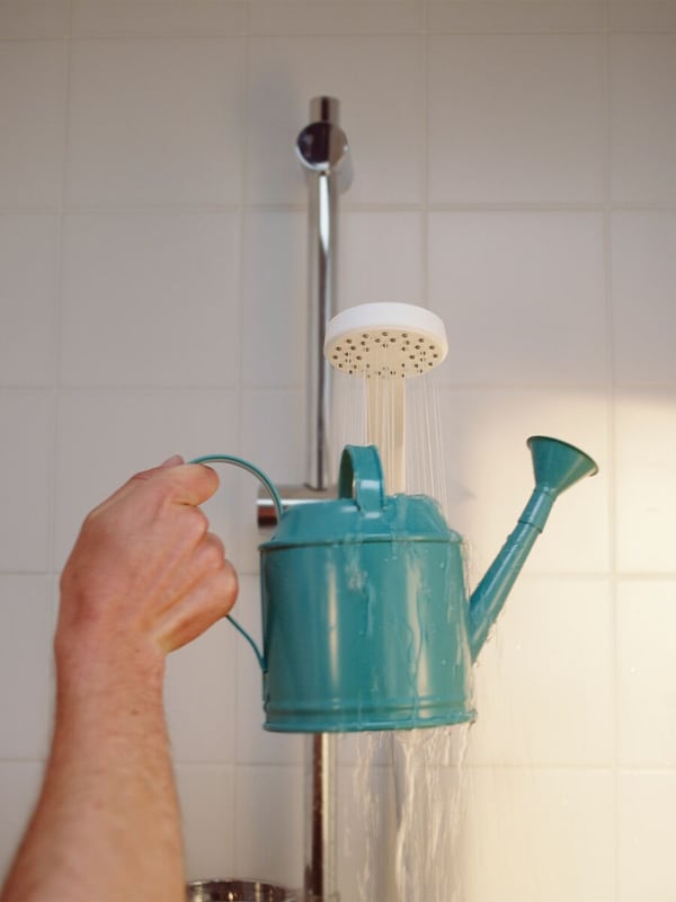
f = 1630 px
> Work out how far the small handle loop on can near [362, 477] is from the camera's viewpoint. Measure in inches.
48.2
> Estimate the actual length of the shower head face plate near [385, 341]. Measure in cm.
10.2
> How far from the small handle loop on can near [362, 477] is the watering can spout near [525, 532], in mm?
197
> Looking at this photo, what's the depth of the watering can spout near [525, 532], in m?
1.356
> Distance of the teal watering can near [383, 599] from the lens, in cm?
119.3
